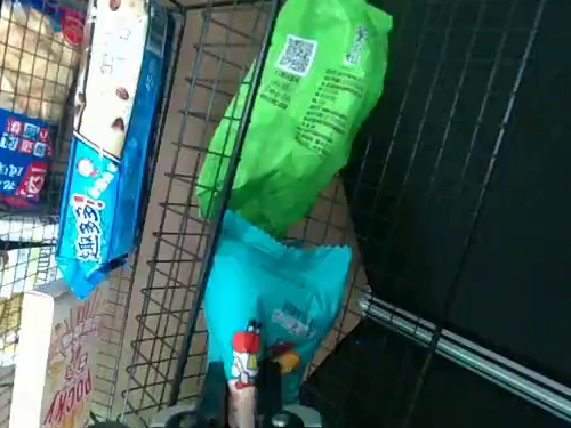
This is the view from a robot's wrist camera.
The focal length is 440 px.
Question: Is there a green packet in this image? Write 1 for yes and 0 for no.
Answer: 1

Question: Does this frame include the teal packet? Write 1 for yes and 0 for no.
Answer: 1

